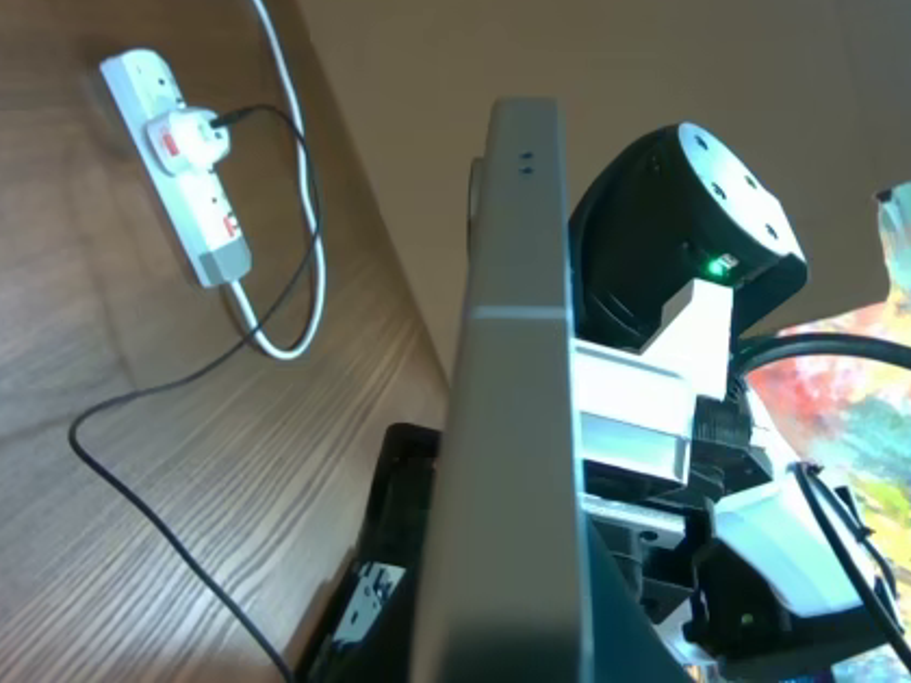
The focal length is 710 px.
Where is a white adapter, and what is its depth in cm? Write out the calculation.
Position in the image: (178, 142)
Endpoints: (140, 51), (242, 274)
Size in the image = sqrt((242 - 140)**2 + (274 - 51)**2) = 245 px
Actual size ~ 20.1 cm
Depth = focal length * actual size / size in the image = 710 * 20.1 / 245 = 58.2 cm
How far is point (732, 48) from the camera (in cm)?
87.5
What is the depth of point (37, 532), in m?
0.419
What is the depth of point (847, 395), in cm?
268.1
